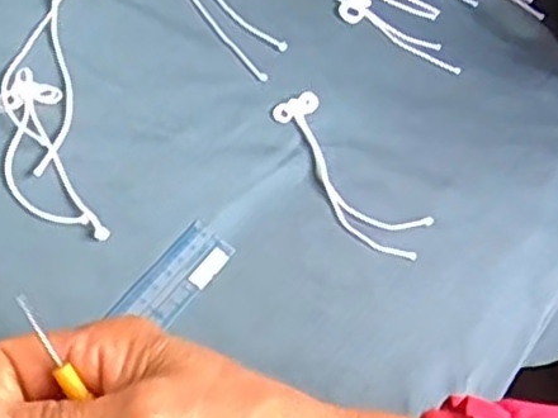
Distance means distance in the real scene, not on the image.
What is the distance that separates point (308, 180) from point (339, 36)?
12.1 cm

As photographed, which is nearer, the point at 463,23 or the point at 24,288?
the point at 24,288

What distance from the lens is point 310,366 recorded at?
392mm

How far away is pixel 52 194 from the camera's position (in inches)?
16.80

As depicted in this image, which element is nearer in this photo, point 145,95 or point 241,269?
point 241,269

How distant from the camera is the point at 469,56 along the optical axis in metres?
0.538

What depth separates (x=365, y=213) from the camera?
1.446 ft

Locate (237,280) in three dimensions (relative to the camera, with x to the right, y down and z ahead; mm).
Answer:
(-21, 37, 416)

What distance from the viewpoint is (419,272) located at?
42.3 cm

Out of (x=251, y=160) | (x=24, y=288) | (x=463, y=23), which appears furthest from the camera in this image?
(x=463, y=23)

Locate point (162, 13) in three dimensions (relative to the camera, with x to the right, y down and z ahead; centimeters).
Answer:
(-7.4, -12.6, 52.1)

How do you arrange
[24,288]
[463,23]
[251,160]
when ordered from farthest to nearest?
1. [463,23]
2. [251,160]
3. [24,288]

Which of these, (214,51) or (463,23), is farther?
(463,23)

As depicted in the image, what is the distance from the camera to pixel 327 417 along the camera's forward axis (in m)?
0.268

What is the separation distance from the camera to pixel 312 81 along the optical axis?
1.600 ft

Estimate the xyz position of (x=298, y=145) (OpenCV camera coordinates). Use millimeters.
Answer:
(12, -37, 465)

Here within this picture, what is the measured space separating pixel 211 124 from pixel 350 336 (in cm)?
15.0

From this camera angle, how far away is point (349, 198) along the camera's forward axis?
0.447 metres

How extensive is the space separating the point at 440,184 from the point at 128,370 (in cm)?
24.9

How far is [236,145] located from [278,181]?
3.4 centimetres

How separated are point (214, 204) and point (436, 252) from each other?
12.3 cm

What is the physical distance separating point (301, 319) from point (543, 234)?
152 mm

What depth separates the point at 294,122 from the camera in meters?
0.471
